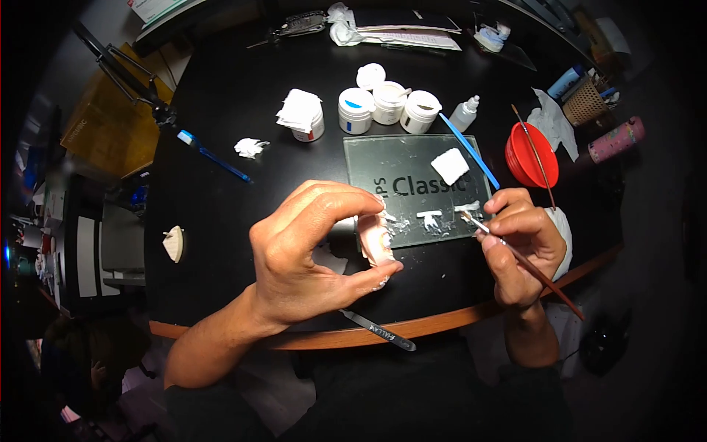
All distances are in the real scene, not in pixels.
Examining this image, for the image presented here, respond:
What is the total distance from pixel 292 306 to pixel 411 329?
16.7 centimetres

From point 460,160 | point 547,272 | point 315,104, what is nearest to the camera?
point 547,272

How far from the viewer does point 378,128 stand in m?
0.30

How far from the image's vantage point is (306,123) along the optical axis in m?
0.23

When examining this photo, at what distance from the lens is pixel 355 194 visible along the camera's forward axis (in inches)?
5.68

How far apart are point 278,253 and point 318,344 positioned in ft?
0.56

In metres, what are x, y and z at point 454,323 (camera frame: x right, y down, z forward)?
(0.134, 0.123, 0.254)

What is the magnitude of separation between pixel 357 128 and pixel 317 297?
21.6 centimetres

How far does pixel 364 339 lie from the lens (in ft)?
0.83

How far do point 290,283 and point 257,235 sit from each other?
39mm

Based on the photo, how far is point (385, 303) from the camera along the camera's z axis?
26.8cm

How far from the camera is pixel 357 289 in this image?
177mm

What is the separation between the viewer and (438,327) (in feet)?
0.84

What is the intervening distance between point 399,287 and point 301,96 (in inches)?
10.35

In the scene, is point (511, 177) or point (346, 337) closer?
point (346, 337)

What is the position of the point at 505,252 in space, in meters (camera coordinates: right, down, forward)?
(0.123, 0.019, 0.149)

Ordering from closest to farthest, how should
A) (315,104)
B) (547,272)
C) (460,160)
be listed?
1. (547,272)
2. (315,104)
3. (460,160)

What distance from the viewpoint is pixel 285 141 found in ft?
0.96

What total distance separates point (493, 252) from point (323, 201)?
0.14m

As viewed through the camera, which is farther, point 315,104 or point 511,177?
point 511,177

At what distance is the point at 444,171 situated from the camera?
0.28m

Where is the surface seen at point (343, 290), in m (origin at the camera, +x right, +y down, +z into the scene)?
(-0.007, 0.048, 0.170)
